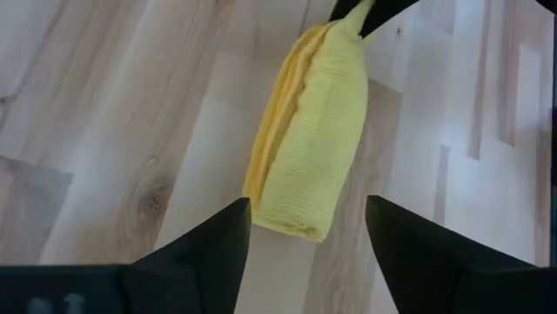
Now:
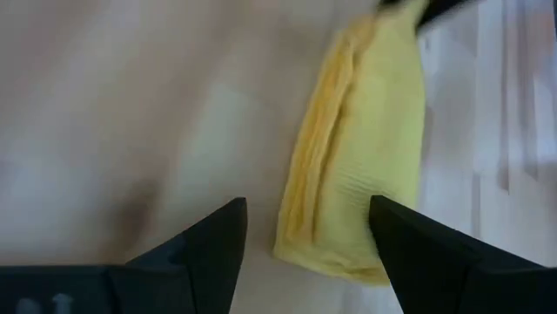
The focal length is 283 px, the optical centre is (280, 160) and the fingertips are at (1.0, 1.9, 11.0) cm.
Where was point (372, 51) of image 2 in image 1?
[321, 54]
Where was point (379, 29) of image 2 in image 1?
[327, 36]
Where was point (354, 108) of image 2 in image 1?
[302, 104]
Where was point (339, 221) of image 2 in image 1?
[288, 192]
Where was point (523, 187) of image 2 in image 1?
[496, 153]
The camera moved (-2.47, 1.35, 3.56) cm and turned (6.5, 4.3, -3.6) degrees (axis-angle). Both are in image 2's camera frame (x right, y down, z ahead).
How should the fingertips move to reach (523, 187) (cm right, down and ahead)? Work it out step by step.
Same point in image 1: (496, 153)
Lens distortion: small
With the camera's turn undone = (496, 153) rotated by (-6.5, -4.3, 3.6) degrees = (464, 197)
Parallax in x = 464 − 523 = -59 px
Pixels from centre = 464 − 280 = 184 px
Depth = (focal length × move right − pixels from centre × move ahead) ÷ parallax = (283 × (-2.47) − 184 × 3.56) ÷ (-59) = (-699.01 − 655.04) ÷ (-59) = -1354.05 ÷ (-59) = 22.9 cm
Right of the camera ≈ 19.9 cm
Down from the camera ≈ 2.2 cm
From the fingertips = (right, down, depth) − fingertips = (19.9, 2.2, 22.9) − (1.0, 1.9, 11.0) = (18.9, 0.3, 11.9) cm
Would the fingertips close on that exact spot? no
